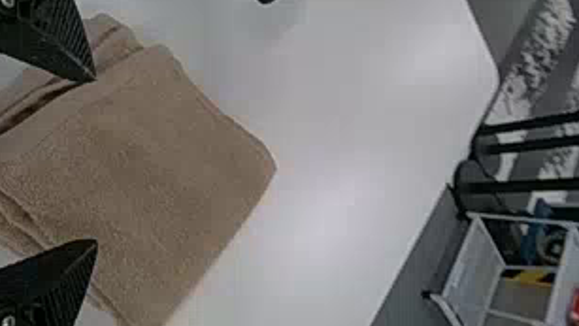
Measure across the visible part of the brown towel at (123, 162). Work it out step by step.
Actual span: about 17.9 cm
Endpoints: (59, 96), (216, 257)
Apparent span = sqrt((216 - 59)^2 + (257 - 96)^2) = 225 px
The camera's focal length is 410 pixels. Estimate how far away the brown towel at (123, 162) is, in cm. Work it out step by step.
Distance = focal length * actual span / apparent span = 410 * 17.9 / 225 = 32.6 cm
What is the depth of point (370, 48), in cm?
54.9
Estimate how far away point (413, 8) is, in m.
0.616
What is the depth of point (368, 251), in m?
0.503
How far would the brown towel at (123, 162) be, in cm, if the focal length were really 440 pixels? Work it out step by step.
Distance = focal length * actual span / apparent span = 440 * 17.9 / 225 = 35.0 cm
